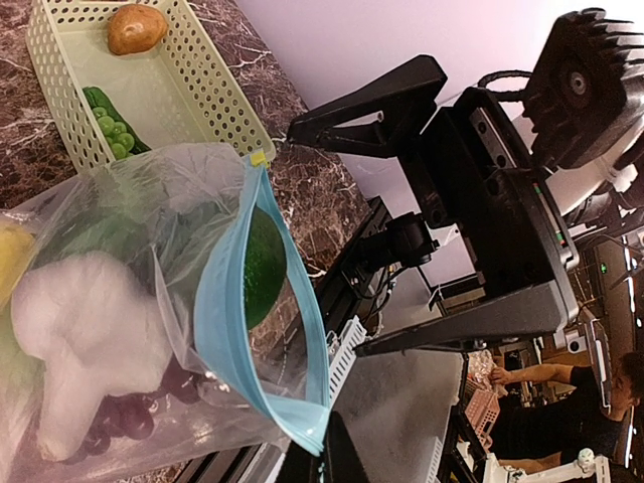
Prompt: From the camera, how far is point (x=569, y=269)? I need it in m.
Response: The camera is 0.121 m from point (x=569, y=269).

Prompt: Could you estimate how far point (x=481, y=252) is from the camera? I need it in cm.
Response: Maybe 15.7 cm.

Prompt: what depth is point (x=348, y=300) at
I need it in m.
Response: Roughly 0.556 m.

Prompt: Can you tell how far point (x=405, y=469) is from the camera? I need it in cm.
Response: It's about 51.1 cm away.

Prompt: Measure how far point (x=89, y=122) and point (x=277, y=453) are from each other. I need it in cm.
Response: Roughly 38.3 cm.

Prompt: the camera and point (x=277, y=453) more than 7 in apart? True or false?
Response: True.

